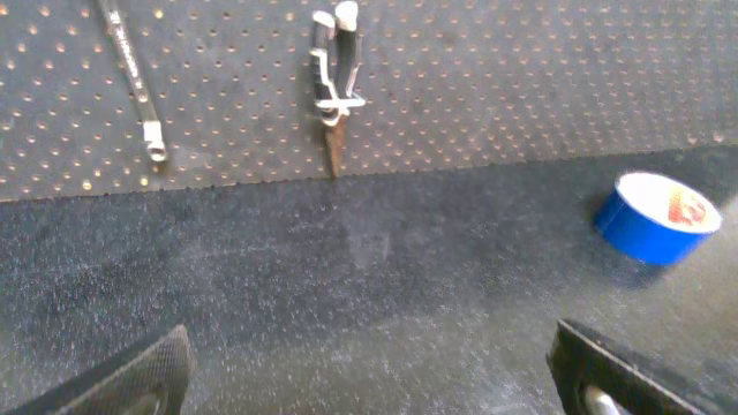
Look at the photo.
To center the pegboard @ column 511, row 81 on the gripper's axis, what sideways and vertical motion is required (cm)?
13.9 centimeters right / 1.7 centimeters up.
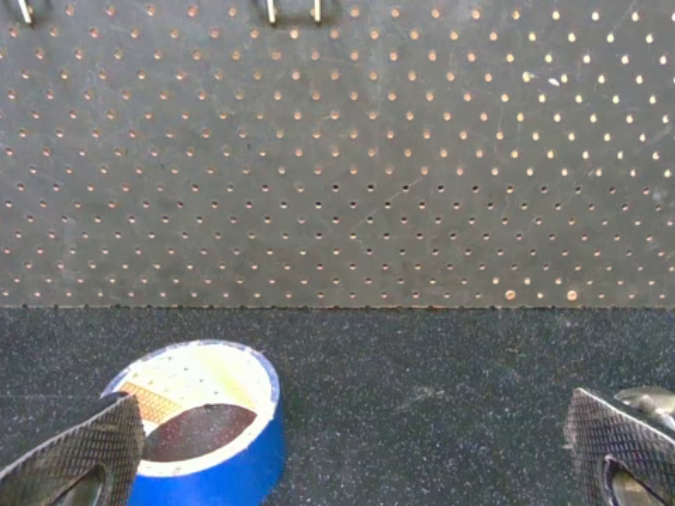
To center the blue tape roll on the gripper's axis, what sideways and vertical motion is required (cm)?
6.1 centimeters left / 12.2 centimeters down.
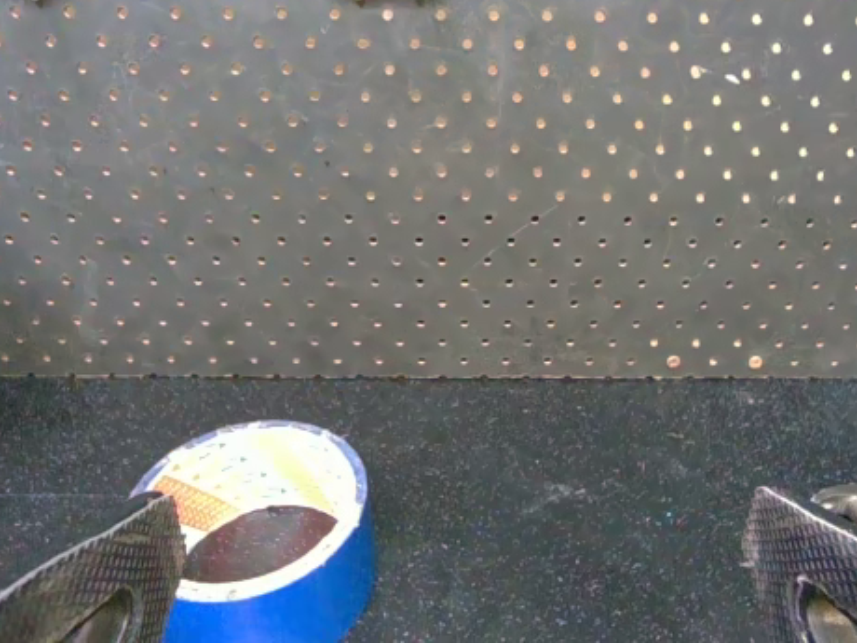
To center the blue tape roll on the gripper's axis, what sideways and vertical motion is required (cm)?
5.8 centimeters left / 12.1 centimeters down.
